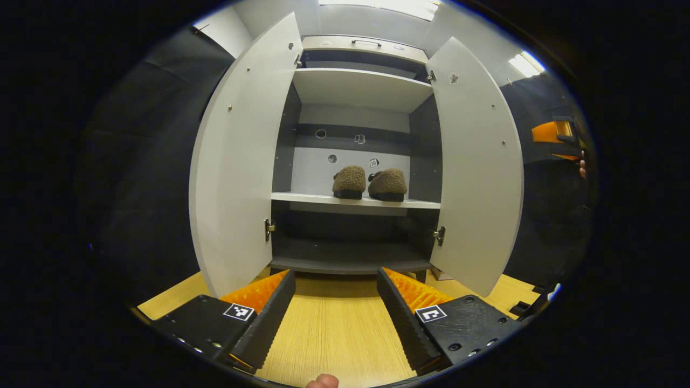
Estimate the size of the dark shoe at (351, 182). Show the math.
Real span ≈ 7.6 cm
Edge pixels: (333, 182), (365, 182)
Span in the image = 365 - 333 = 32 px
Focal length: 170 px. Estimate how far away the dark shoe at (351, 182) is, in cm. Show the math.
Depth = focal length * real span / span in the image = 170 * 7.6 / 32 = 40.4 cm
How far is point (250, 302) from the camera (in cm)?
8.0
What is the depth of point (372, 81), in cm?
46.5
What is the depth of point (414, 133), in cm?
62.8
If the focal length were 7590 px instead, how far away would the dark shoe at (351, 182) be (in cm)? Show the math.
Depth = focal length * real span / span in the image = 7590 * 7.6 / 32 = 1802.6 cm
